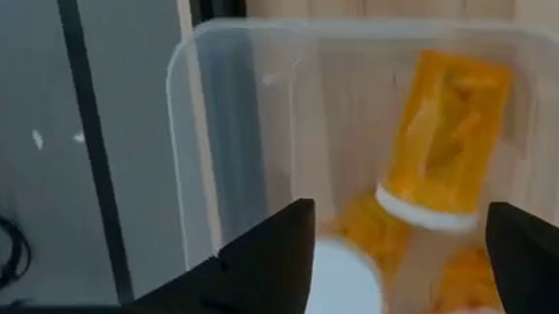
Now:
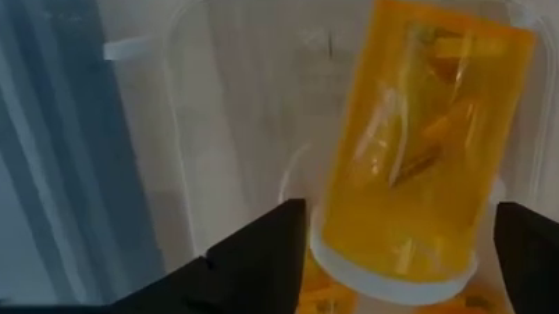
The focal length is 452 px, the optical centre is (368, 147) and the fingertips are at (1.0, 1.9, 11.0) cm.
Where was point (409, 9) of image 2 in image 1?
[441, 58]
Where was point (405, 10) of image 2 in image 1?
[438, 58]
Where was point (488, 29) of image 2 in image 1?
[489, 71]
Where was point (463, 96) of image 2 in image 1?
[472, 110]
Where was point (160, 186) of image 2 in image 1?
[276, 160]
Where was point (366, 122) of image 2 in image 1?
[413, 119]
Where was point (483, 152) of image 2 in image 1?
[483, 140]
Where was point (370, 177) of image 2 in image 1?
[416, 153]
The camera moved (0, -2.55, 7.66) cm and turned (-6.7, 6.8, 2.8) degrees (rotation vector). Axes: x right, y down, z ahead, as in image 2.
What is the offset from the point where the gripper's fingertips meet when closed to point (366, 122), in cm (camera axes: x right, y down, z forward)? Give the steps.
Same point in image 1: (413, 119)
Lens distortion: small
With the camera's turn undone = (413, 119) rotated by (6.7, -6.8, -2.8) degrees = (357, 65)
Shift in y = 65 - 122 = -57 px
Pixels from centre = 65 - 147 = -82 px
Depth = (focal length · move down - pixels from centre · move ahead) / shift = (452 · (-2.55) - (-82) · 7.66) / (-57) = (-1152.6 - (-628.12)) / (-57) = -524.48 / (-57) = 9.2 cm
Right of the camera = (x - centre x) · depth / focal length = (366 - 368) · 9.2 / 452 = 0.0 cm
Down from the camera = (y - centre y) · depth / focal length = (122 - 147) · 9.2 / 452 = -0.5 cm
Offset = (right, down, depth) - fingertips = (0.0, -0.5, 9.2) - (1.0, 1.9, 11.0) = (-1.0, -2.4, -1.8) cm
Between the fingers? no
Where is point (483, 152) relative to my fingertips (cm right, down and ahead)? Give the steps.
Same point in image 1: (483, 140)
Lens distortion: small
With the camera's turn undone = (483, 140) rotated by (6.7, -6.8, -2.8) degrees = (426, 83)
Shift in y = 83 - 152 = -69 px
Pixels from centre = 83 - 147 = -64 px
Depth = (focal length · move down - pixels from centre · move ahead) / shift = (452 · (-2.55) - (-64) · 7.66) / (-69) = (-1152.6 - (-490.24)) / (-69) = -662.36 / (-69) = 9.6 cm
Right of the camera = (x - centre x) · depth / focal length = (483 - 368) · 9.6 / 452 = 2.4 cm
Down from the camera = (y - centre y) · depth / focal length = (152 - 147) · 9.6 / 452 = 0.1 cm
Offset = (right, down, depth) - fingertips = (2.4, 0.1, 9.6) - (1.0, 1.9, 11.0) = (1.4, -1.8, -1.4) cm
Between the fingers? no
